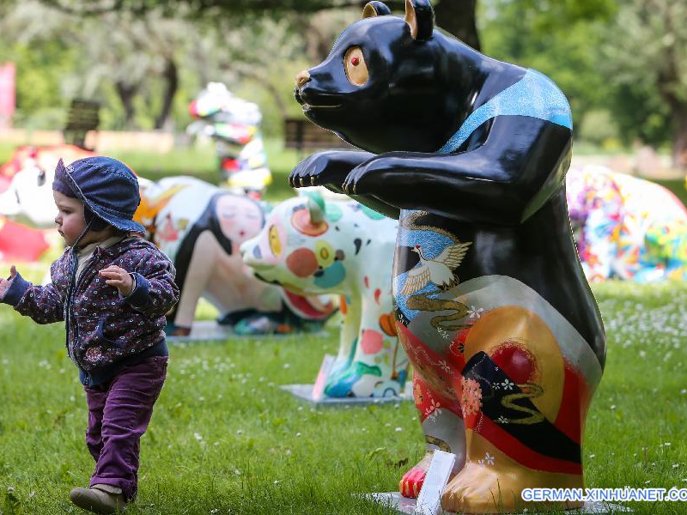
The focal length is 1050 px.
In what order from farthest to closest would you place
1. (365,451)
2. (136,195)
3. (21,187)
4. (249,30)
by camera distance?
1. (249,30)
2. (21,187)
3. (365,451)
4. (136,195)

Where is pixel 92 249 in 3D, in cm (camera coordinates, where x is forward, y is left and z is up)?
(395, 95, 3)

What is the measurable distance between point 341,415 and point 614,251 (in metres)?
6.60

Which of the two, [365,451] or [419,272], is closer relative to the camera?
[419,272]

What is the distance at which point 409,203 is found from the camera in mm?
3340

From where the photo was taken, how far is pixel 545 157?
3.39 metres

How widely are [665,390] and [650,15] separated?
27.5 m

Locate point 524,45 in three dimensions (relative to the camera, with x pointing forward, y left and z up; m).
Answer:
(65.75, -11.29, 13.27)

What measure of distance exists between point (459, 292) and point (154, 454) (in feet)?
6.69

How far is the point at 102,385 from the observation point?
3934mm

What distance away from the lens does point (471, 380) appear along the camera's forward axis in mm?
3607

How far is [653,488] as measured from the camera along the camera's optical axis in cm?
404

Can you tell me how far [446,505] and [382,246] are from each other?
2.80 m

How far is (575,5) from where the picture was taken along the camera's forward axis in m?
19.2

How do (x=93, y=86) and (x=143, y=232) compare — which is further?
(x=93, y=86)

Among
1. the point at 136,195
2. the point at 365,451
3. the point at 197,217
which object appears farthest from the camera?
the point at 197,217

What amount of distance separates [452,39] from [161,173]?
1859 centimetres

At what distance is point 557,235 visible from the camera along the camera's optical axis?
368 cm

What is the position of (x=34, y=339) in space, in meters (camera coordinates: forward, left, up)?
(8.17, 2.41, -0.64)

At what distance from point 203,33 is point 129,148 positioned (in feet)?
30.9

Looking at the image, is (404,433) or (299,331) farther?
(299,331)

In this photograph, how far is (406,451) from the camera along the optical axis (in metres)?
4.96

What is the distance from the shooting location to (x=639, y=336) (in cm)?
808
